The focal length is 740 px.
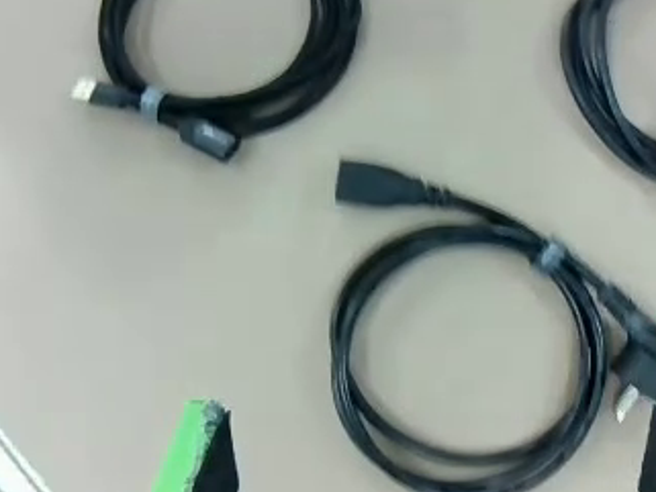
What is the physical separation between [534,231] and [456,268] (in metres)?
0.046

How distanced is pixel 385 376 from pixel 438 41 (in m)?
0.192

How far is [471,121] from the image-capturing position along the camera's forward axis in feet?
1.331

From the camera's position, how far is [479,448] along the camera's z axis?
0.378m

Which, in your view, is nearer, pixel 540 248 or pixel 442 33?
pixel 540 248

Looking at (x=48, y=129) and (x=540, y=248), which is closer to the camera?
(x=540, y=248)

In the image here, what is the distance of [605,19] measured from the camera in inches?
15.57

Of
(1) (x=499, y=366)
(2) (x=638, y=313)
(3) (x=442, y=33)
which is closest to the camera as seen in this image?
(2) (x=638, y=313)

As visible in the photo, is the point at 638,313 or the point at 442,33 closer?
the point at 638,313

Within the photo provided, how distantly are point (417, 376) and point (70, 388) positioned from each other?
195 mm

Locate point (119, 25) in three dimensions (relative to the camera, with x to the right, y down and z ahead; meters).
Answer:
(-0.125, -0.129, 0.415)

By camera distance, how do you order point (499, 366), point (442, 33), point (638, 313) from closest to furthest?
point (638, 313), point (499, 366), point (442, 33)

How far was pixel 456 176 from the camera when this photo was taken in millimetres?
401

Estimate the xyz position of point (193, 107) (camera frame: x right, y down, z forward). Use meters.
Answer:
(-0.075, -0.076, 0.401)

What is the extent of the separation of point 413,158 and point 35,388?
0.253m

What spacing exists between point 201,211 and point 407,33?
0.511ft

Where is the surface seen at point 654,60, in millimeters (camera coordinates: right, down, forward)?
(194, -112, 403)

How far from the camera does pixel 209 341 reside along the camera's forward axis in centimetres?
39.8

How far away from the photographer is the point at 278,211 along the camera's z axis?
15.97 inches

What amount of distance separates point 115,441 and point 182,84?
0.677 feet

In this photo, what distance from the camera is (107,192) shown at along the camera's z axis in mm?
415

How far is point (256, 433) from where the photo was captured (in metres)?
0.388

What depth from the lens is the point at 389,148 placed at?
1.334ft
